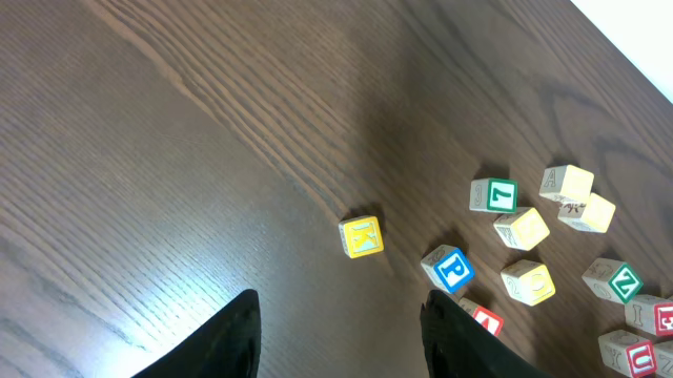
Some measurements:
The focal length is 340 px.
**Question:** In the camera image, which way should you not move to go from the cube seen at x=529, y=284 toward the yellow block seen at x=361, y=230, left or right?
**Answer:** Right

**Question:** Which side edge of the image does the yellow block seen at x=361, y=230 fail to be nearer to than the cube seen at x=529, y=284, left or right?
**Answer:** Right

**Question:** If the wooden block seen at x=587, y=216 were reflected across the gripper in the camera view, which side of the gripper would it end up on, left or right?
**Answer:** Left

